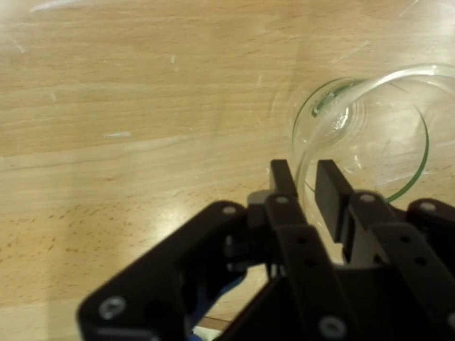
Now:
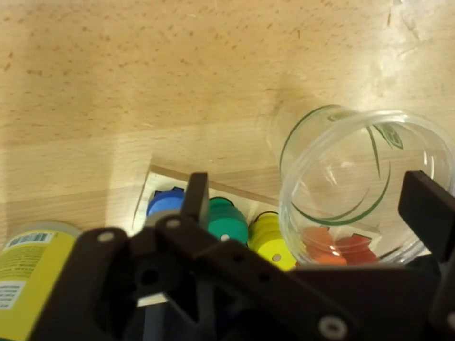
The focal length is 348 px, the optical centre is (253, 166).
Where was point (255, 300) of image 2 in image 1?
on the gripper
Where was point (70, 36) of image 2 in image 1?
[100, 225]
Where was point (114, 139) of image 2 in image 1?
hidden
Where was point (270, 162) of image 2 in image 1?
hidden
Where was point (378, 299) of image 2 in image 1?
on the gripper
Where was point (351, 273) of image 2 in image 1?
on the gripper
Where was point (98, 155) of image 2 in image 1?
hidden
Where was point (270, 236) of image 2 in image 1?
out of view
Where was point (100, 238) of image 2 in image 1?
on the gripper
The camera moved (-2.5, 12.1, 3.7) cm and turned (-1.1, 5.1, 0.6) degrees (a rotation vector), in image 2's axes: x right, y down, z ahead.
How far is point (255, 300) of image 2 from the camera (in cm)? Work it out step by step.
In image 1: it moves with the camera, so can't triangulate
Depth by eye ≈ 7.7 cm
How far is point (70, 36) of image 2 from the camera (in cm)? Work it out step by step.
In image 1: (100, 225)
Lens distortion: small
Without the rotation = (100, 225) rotated by (1.1, -5.1, -0.6) degrees = (63, 222)
Parallax in y = 222 - 36 = 186 px
Pixels from centre = 222 - 166 = 56 px
Depth = (focal length · move down - pixels from centre · move ahead) / parallax = (348 · 12.1 - 56 · 3.7) / 186 = (4210.8 - 207.2) / 186 = 4003.6 / 186 = 21.5 cm
